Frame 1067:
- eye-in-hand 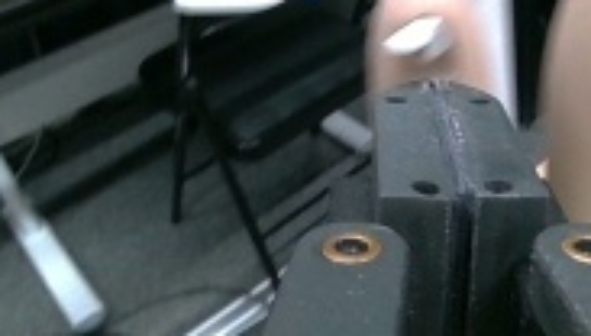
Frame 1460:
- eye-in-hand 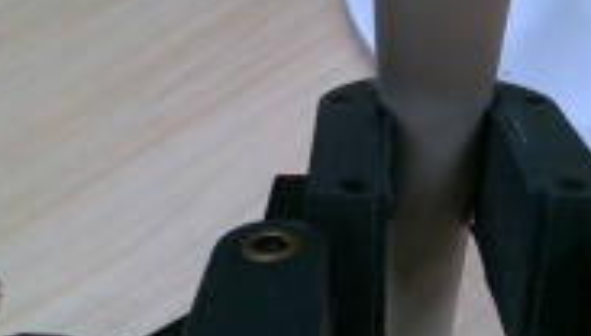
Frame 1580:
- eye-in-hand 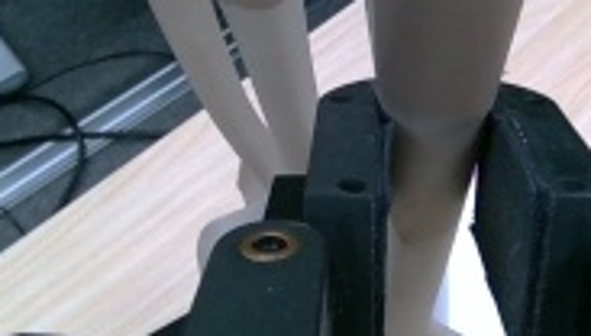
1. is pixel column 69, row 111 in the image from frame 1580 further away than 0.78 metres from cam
Yes
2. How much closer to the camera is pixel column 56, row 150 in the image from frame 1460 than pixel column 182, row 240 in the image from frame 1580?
0.13 metres
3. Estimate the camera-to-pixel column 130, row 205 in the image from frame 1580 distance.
0.46 metres
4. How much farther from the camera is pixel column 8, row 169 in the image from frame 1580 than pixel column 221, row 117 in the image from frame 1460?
1.00 metres
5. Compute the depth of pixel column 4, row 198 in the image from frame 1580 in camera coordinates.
1.27 metres
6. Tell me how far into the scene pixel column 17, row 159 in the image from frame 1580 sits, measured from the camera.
1.31 metres
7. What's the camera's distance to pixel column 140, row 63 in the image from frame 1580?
1.40 metres
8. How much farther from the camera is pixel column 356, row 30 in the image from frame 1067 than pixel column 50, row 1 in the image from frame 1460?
1.03 metres
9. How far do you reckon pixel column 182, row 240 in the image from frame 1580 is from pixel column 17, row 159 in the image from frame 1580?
0.97 metres
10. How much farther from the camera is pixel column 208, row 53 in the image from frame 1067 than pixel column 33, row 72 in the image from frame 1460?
1.06 metres
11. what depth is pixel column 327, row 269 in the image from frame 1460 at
0.07 metres
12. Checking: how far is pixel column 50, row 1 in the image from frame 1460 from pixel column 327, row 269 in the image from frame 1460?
0.31 metres
